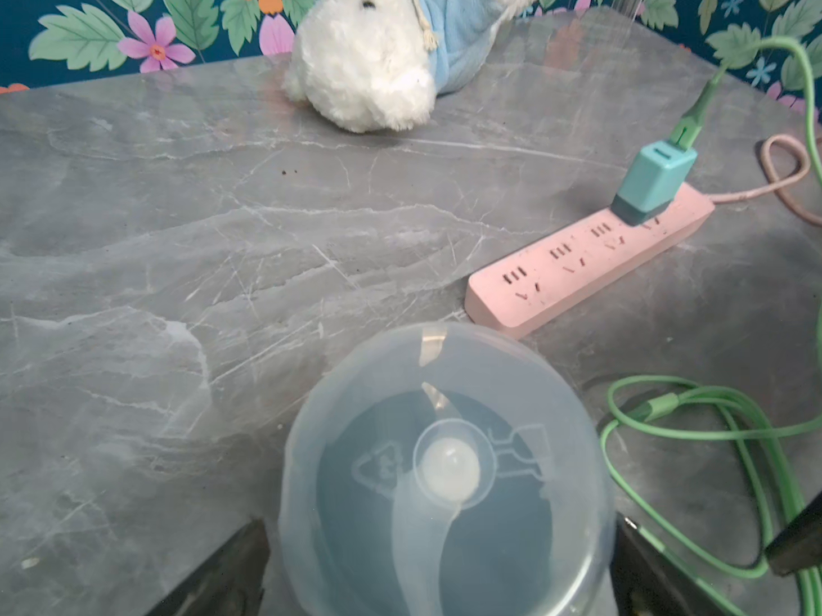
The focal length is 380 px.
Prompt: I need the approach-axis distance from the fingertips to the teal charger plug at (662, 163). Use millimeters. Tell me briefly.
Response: Approximately 209 mm.

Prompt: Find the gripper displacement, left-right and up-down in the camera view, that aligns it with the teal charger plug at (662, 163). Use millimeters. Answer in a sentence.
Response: That's 146 mm to the right and 66 mm up.

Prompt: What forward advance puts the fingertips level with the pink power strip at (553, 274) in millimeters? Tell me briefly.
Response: 176 mm or so.

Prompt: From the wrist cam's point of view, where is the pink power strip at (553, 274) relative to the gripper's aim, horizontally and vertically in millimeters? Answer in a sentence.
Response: Correction is 72 mm to the right and 5 mm up.

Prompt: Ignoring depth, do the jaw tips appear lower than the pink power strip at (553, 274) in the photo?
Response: Yes.

